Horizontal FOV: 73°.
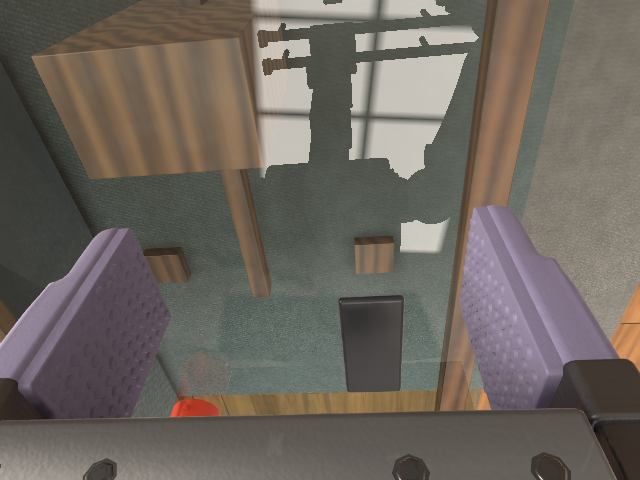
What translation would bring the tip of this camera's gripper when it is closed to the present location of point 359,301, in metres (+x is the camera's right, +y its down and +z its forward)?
(0.058, 0.075, 0.452)

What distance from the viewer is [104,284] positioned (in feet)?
0.357

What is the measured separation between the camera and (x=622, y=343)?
136.3 centimetres

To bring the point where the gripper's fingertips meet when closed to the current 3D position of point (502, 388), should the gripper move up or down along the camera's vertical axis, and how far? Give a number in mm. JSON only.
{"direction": "down", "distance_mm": 25}

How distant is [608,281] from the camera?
117.9cm

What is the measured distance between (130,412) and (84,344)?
2.8 centimetres

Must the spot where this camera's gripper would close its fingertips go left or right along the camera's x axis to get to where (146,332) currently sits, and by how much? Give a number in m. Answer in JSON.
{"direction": "left", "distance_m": 0.047}

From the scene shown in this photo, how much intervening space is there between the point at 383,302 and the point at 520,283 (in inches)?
19.55

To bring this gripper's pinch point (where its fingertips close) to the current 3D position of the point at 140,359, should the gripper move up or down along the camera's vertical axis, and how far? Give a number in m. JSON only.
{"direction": "down", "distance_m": 0.026}

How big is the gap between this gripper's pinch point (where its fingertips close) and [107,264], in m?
0.054

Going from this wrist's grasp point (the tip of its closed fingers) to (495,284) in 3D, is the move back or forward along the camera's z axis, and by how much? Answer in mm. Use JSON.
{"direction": "back", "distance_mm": 32}

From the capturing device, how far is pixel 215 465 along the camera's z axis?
6.0 centimetres

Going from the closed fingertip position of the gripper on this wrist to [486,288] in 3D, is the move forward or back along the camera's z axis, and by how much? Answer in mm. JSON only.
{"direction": "back", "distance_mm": 25}

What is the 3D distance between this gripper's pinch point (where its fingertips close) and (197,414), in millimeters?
701

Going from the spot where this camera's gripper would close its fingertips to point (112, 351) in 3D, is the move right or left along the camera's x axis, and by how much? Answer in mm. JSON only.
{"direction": "left", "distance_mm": 49}

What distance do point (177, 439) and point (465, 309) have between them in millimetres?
92

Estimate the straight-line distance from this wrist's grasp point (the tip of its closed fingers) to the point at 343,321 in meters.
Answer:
0.489

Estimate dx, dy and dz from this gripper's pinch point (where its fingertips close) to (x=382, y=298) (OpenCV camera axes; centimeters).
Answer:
(8.9, 7.0, 45.0)

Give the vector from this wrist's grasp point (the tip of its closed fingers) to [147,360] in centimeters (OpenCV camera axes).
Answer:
(-4.6, 2.7, -0.3)

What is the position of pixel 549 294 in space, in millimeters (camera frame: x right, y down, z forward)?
(46, 11, 87)
